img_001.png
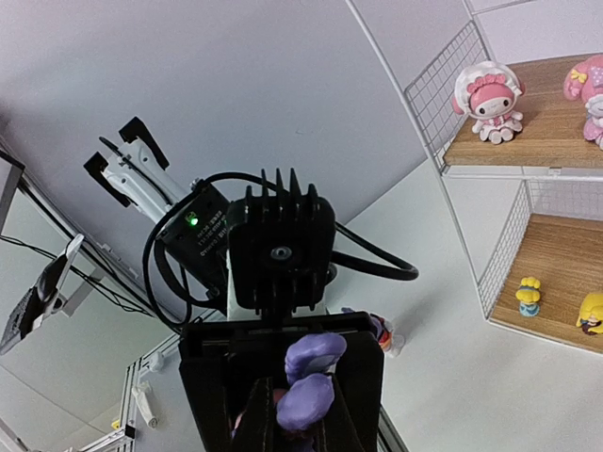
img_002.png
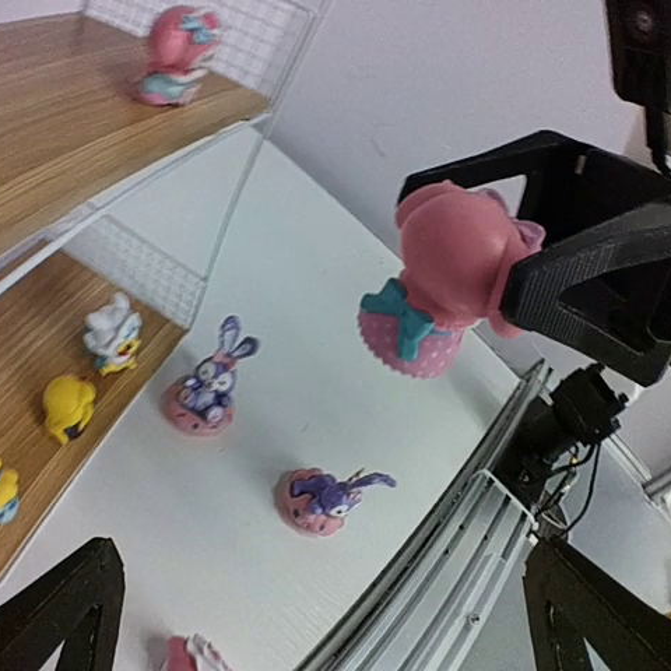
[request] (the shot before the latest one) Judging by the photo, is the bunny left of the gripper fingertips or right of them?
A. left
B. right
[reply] B. right
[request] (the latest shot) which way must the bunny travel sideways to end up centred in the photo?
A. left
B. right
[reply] B. right
